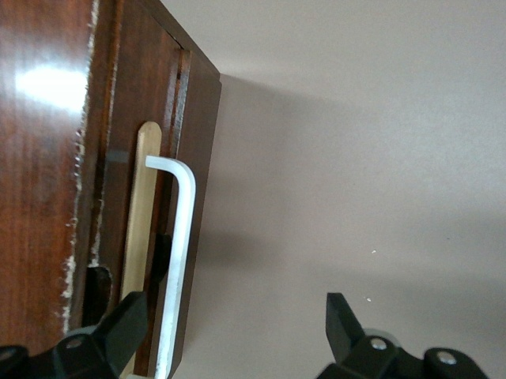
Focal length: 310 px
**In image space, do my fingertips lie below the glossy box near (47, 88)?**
Yes.

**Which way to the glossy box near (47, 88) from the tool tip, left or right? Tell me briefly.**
The glossy box near (47, 88) lies to the gripper's left.

